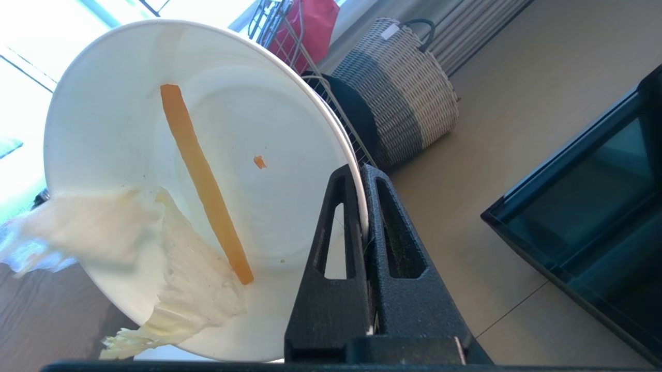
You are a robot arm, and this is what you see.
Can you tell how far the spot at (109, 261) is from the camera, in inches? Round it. 6 in from the camera.
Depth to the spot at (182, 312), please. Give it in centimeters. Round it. 16 cm, roughly.
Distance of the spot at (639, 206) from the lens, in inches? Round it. Close to 21 in.
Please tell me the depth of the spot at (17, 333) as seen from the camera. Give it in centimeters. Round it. Depth: 68 cm.
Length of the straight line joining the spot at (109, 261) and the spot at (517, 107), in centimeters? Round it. Looks like 101 cm.
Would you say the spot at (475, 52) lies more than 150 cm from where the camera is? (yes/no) no
